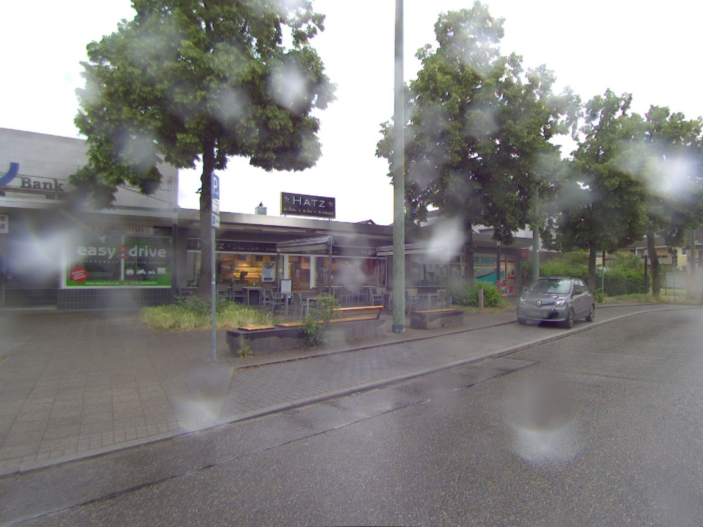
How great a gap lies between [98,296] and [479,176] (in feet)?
54.5

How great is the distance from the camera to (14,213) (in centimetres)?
1630

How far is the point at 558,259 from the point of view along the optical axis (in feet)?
110

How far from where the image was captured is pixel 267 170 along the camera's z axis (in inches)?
660

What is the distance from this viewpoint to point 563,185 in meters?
22.8

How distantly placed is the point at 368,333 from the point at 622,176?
61.4ft

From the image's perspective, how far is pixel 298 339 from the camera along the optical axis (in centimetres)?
898

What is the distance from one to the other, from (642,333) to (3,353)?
47.1ft

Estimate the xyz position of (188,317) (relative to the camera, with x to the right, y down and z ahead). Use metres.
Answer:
(-4.55, 1.45, 12.34)

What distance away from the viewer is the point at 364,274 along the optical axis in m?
26.0

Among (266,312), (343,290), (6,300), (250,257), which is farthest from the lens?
(250,257)

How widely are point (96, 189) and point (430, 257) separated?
66.8ft

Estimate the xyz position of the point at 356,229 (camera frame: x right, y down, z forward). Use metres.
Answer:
(0.25, -1.65, 21.98)

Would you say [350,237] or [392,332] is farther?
[350,237]

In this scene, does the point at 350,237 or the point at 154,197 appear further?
the point at 350,237

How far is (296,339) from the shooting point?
8994 mm

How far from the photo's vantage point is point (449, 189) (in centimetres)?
1927

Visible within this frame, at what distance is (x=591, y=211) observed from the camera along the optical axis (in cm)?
2288

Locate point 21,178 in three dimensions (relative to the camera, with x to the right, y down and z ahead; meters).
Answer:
(-11.15, -2.75, 15.22)

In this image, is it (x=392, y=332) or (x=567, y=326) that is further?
(x=567, y=326)

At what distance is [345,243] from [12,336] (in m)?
15.1

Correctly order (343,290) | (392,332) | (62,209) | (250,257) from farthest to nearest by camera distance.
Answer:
(250,257)
(343,290)
(62,209)
(392,332)

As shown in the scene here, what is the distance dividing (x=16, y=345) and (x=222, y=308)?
524 centimetres
